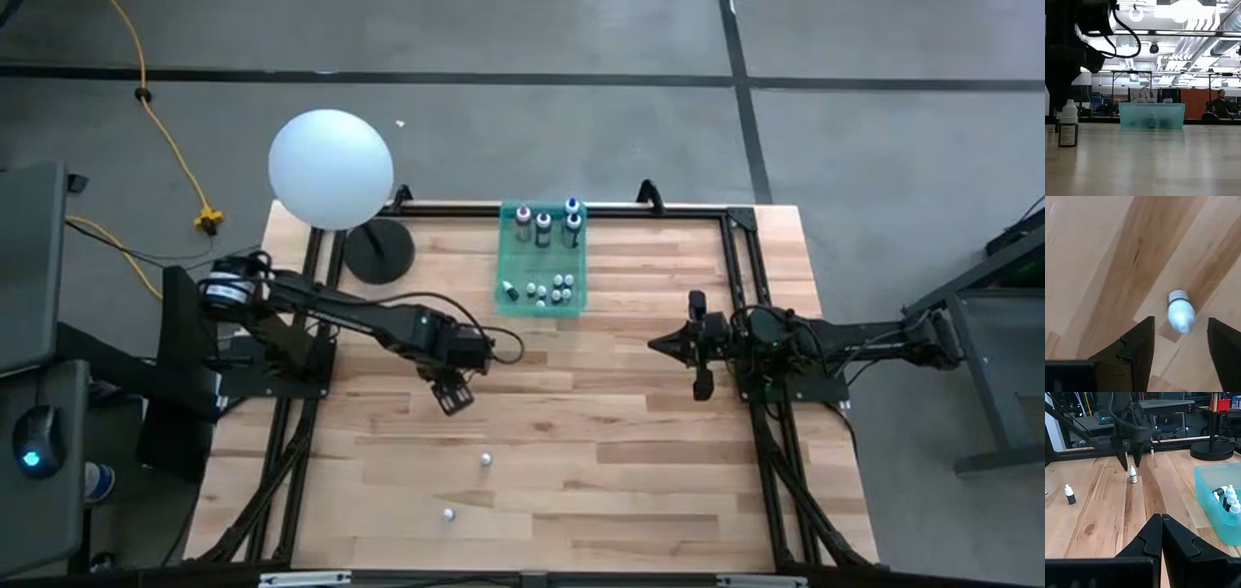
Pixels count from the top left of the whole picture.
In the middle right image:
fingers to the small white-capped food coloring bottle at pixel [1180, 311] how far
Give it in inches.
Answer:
It measures 0.4 inches.
